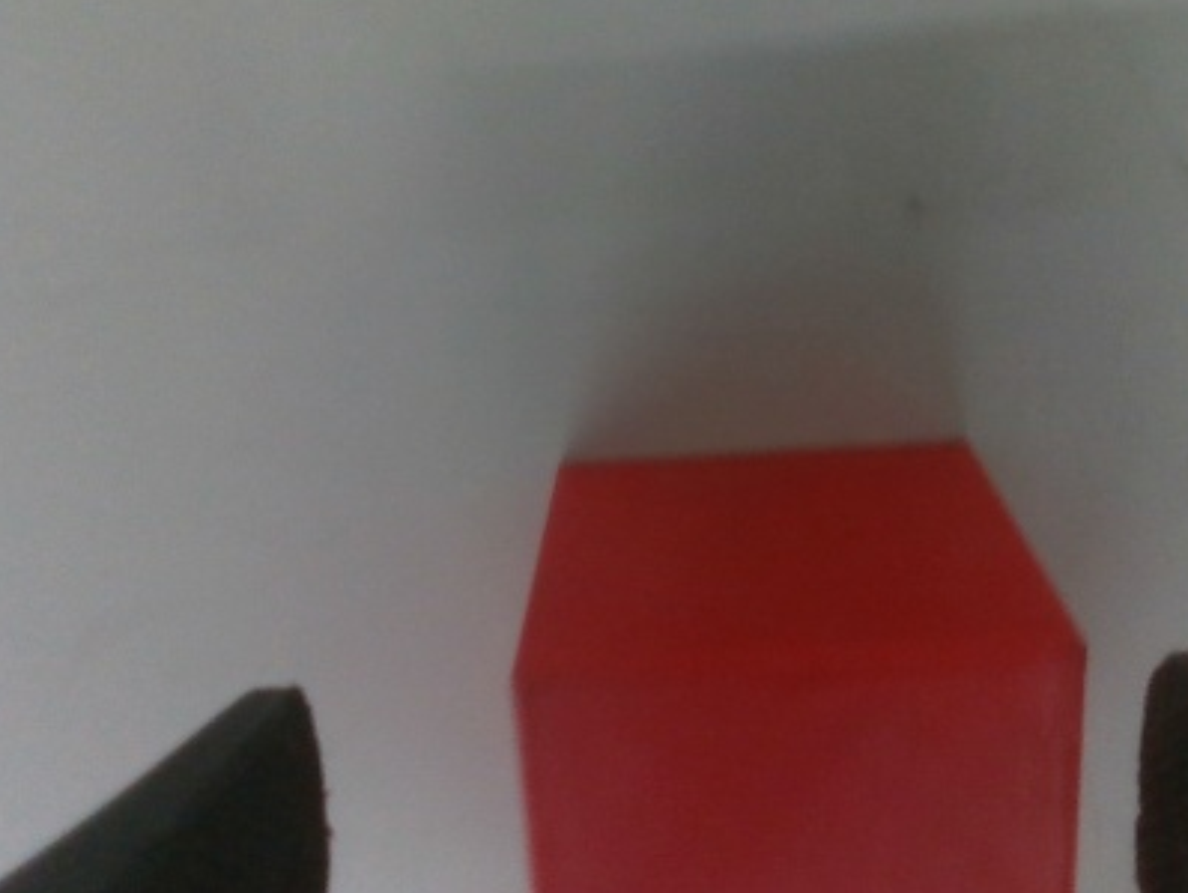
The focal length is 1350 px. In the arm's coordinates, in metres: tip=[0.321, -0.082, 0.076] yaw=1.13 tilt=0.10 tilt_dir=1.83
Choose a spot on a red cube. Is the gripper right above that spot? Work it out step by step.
Red cube: pixel (804, 658)
Going straight down, the gripper lands at: (743, 773)
Error right in the picture ≈ 0.005 m
Error up in the picture ≈ 0.010 m
Picture right, in the arm's axes = (cos(yaw), sin(yaw)) = (cos(1.13), sin(1.13)) = (0.427, 0.904)
Picture up, in the arm's axes = (-sin(yaw), cos(yaw)) = (-0.904, 0.427)
Move = error right × picture right + error up × picture up = 0.005 × (0.427, 0.904) + 0.010 × (-0.904, 0.427) = (-0.007, 0.009) m
Goal = tip + move = (0.321, -0.082) + (-0.007, 0.009) = (0.314, -0.073) m
Distance to move = √((-0.007)² + 0.009²) = 0.011 m
Lined up (within 0.02 m)? 0.011 < 0.02, so yes
